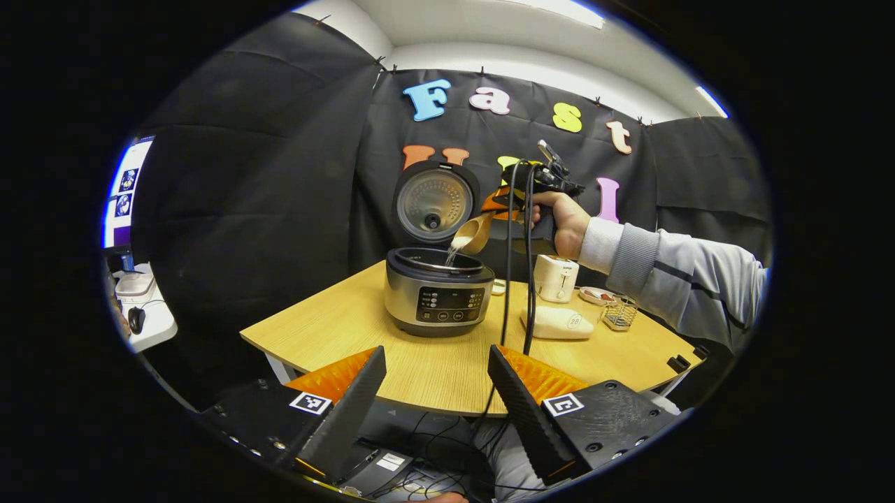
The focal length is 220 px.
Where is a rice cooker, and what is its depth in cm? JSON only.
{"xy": [436, 294], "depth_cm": 36.3}
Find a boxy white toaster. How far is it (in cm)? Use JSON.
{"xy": [554, 270], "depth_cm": 68.1}
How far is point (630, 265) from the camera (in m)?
0.20
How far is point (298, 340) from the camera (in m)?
0.29
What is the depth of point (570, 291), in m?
0.68
